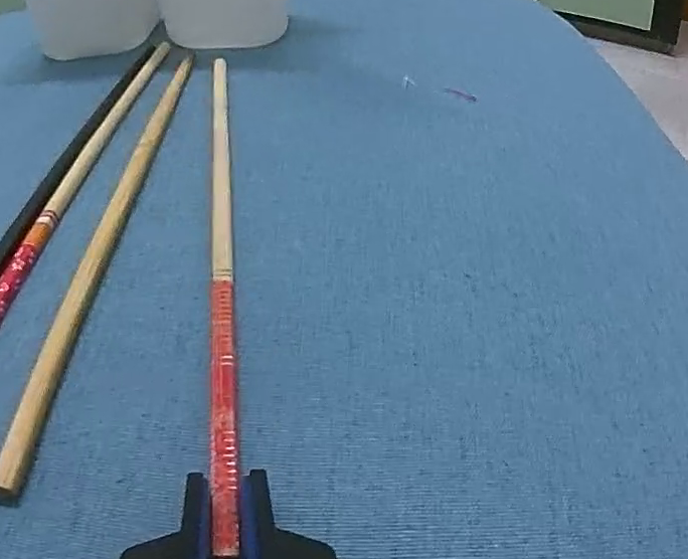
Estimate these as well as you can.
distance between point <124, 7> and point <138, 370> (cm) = 22.9
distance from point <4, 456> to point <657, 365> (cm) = 16.7
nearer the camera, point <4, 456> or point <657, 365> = point <4, 456>
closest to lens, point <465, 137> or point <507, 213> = point <507, 213>
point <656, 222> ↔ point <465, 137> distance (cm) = 8.0
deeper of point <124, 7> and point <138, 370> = point <124, 7>
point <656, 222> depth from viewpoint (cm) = 19.9
